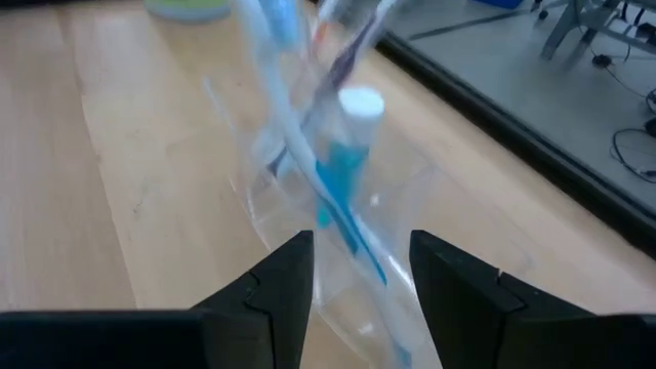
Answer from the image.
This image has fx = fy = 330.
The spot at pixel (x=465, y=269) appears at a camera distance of 7.6cm.
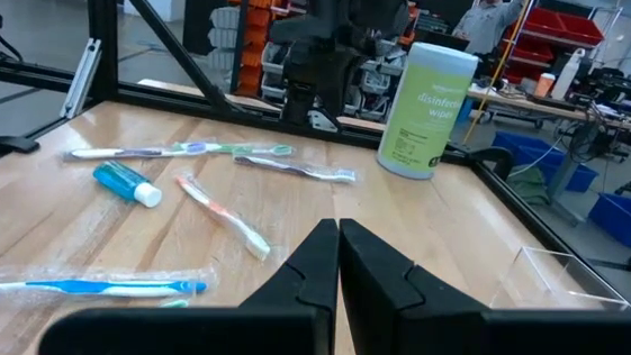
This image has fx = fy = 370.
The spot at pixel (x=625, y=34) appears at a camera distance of 396.2cm.
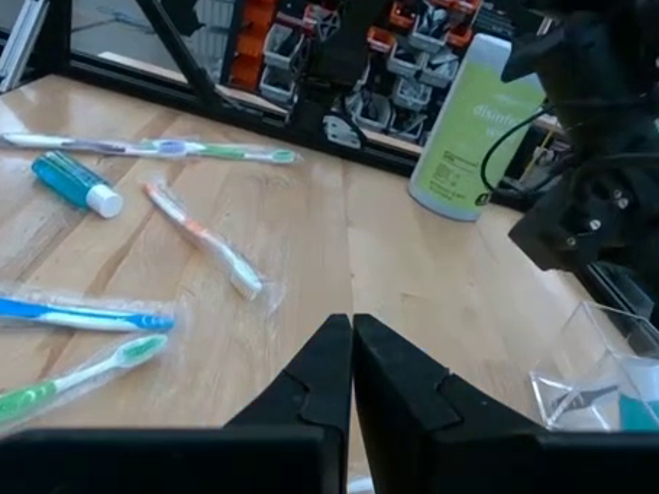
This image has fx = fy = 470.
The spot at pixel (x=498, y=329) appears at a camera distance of 43.6cm.
